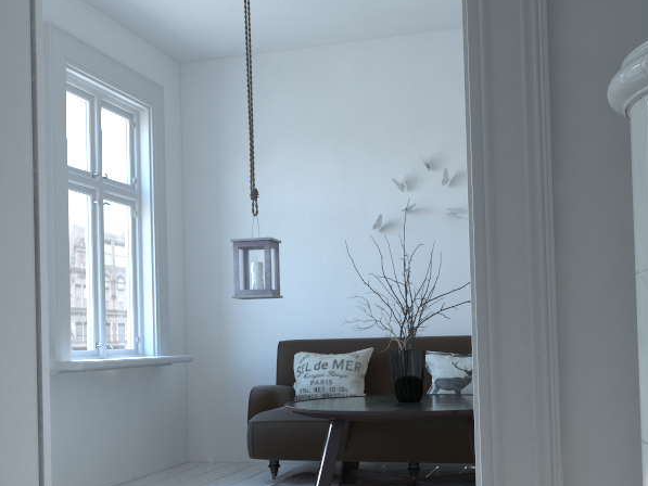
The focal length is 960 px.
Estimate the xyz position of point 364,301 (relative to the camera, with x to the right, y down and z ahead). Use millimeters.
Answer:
(263, 385, 6374)

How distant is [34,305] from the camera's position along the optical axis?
9.17ft

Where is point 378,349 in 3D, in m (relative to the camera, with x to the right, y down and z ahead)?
(0.34, 0.67, 6.06)

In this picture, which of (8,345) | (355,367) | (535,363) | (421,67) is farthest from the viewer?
(421,67)

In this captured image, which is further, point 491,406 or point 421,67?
point 421,67

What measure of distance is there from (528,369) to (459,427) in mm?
3130

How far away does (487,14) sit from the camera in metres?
2.23

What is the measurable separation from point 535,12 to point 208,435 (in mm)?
4907

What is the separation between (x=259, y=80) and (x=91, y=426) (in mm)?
2703

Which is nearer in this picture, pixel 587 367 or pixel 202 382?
pixel 587 367

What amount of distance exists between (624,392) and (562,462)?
0.21 metres

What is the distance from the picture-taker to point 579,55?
2.23 metres

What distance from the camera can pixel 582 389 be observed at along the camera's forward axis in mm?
2156

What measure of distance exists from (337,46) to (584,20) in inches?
175

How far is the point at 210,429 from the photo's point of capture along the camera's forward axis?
6.57 metres

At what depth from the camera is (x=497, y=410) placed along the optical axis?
214 centimetres

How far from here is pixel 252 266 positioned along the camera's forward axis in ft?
16.9

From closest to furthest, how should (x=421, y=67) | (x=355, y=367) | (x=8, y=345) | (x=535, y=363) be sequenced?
(x=535, y=363)
(x=8, y=345)
(x=355, y=367)
(x=421, y=67)

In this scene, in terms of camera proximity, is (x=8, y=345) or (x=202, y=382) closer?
(x=8, y=345)

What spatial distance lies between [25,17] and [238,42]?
12.2 ft

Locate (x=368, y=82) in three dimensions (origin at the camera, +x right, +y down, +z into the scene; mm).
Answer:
(289, -1053, 6499)

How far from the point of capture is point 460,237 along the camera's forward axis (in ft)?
20.5

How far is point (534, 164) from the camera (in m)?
2.17
